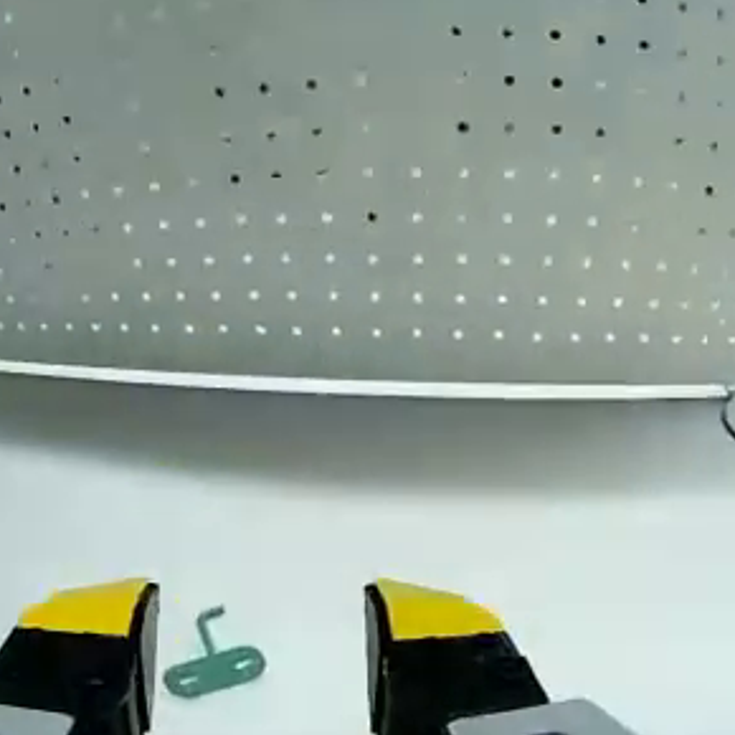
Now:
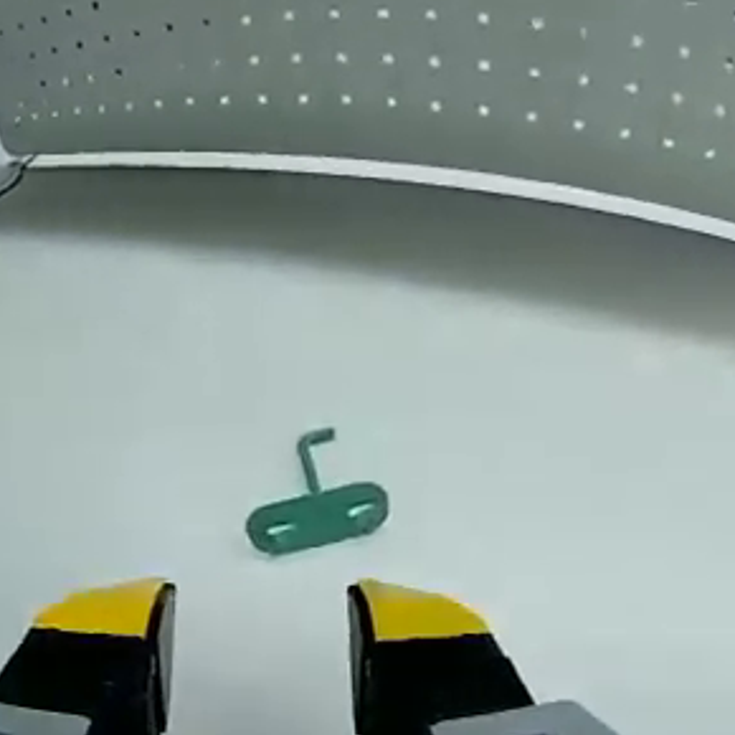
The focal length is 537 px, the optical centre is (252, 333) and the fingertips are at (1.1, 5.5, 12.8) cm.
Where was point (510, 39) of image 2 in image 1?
[393, 273]
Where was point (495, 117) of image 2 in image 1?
[379, 336]
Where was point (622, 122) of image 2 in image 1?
[495, 326]
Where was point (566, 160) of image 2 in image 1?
[443, 363]
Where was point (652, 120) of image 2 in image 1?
[522, 320]
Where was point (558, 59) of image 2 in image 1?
[435, 285]
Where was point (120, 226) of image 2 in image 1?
[42, 436]
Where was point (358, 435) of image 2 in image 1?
[240, 609]
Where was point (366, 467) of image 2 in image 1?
[247, 635]
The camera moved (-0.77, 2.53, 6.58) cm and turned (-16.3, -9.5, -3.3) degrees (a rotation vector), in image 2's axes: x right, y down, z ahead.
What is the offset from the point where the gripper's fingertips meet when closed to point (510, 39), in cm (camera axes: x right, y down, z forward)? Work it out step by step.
Match in image 1: (393, 273)
Lens distortion: too large to triangulate
Depth: about 20.8 cm
Right of the camera: about 12.4 cm
Down from the camera: about -14.2 cm
From the fingertips = (right, down, depth) - fingertips = (12.4, -14.2, 20.8) - (1.1, 5.5, 12.8) = (11.3, -19.7, 8.0) cm
Between the fingers? no
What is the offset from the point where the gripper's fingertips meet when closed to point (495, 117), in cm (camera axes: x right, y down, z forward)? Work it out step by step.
Match in image 1: (379, 336)
Lens distortion: too large to triangulate
Depth: about 24.3 cm
Right of the camera: about 12.7 cm
Down from the camera: about -11.2 cm
From the fingertips = (right, down, depth) - fingertips = (12.7, -11.2, 24.3) - (1.1, 5.5, 12.8) = (11.6, -16.7, 11.5) cm
Between the fingers? no
